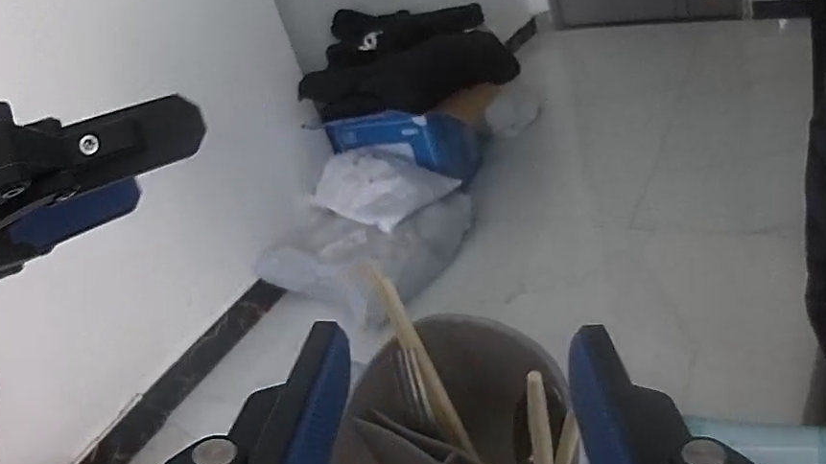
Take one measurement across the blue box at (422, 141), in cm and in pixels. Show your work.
Real span ~ 37.8 cm
Opposite edges: (338, 120), (481, 156)
Span in pixels = sqrt((481 - 338)**2 + (156 - 120)**2) = 147 px
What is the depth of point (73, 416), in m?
0.877
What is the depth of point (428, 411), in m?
0.222
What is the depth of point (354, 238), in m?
1.220
